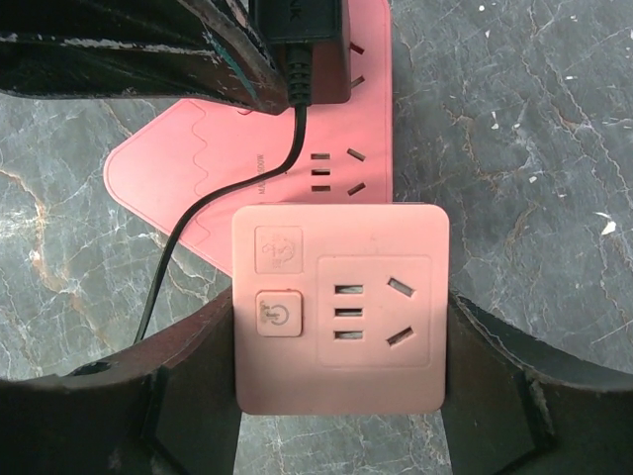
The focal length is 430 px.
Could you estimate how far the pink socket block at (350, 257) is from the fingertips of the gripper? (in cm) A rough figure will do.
around 4 cm
